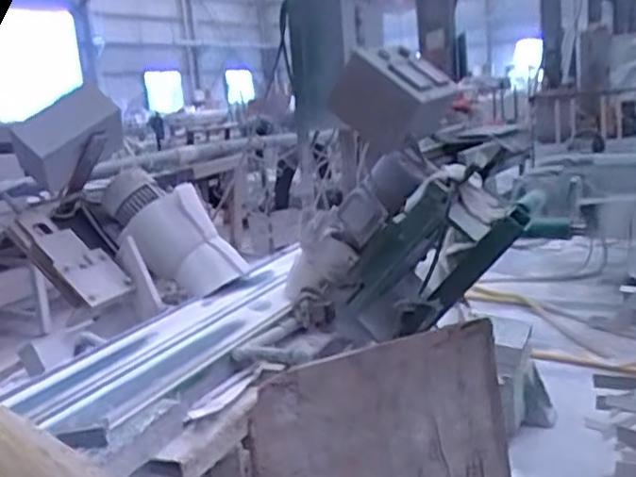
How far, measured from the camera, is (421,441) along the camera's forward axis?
1411mm

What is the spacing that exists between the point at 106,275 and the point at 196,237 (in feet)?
0.856

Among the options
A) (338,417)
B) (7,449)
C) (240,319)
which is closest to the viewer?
(7,449)

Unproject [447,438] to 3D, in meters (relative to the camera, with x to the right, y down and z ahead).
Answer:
(0.275, 0.425, 1.434)

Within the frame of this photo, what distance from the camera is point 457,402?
1.421 meters

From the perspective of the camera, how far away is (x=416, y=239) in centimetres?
129.6

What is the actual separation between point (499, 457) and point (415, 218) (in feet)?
1.955

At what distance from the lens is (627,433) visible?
141.8 cm

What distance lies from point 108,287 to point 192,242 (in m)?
0.259

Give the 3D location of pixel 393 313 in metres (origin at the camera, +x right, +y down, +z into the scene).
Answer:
(0.164, 0.164, 1.476)

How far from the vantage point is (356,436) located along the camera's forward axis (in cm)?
134.5

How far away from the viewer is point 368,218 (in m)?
1.553

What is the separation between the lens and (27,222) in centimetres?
180.2

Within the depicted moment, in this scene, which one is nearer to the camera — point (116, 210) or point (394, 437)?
point (394, 437)

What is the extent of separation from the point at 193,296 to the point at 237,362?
17.81 inches

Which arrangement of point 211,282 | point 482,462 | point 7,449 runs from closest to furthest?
1. point 7,449
2. point 482,462
3. point 211,282

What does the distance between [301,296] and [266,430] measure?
1.534ft

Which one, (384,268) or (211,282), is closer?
(384,268)

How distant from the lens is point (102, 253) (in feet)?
6.029

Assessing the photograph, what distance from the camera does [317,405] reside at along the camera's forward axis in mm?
1300

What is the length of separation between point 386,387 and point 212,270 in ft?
2.266

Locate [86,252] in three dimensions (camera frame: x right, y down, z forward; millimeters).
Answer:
(-627, 37, 1831)
